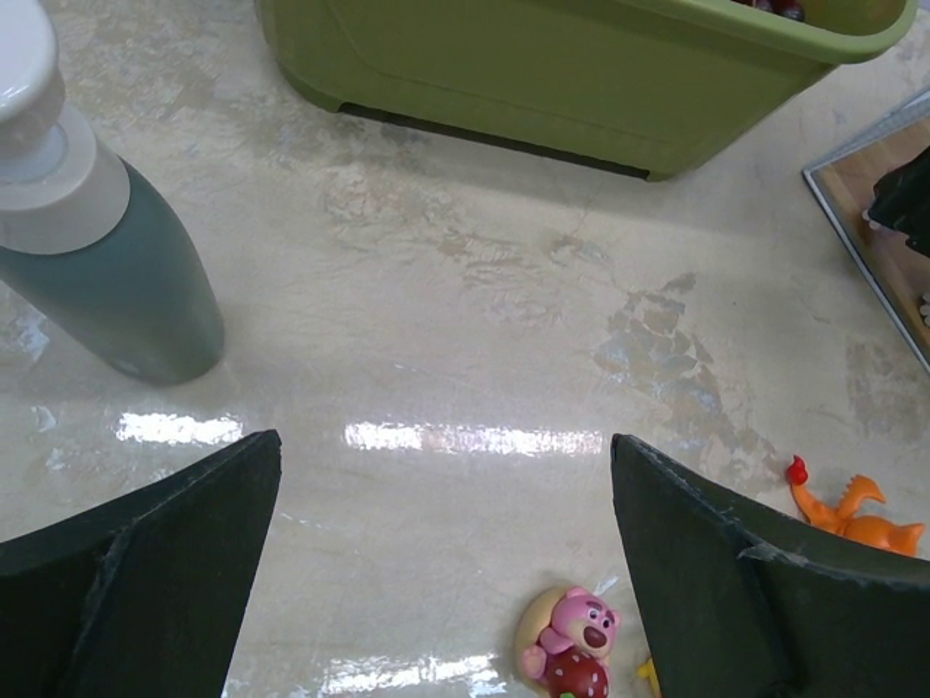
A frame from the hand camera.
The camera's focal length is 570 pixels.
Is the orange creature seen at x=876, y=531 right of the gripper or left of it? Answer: Right
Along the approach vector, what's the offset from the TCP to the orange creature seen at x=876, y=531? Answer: ~72 mm
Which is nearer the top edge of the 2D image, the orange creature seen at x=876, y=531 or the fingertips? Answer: The fingertips
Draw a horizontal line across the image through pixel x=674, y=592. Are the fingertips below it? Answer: No
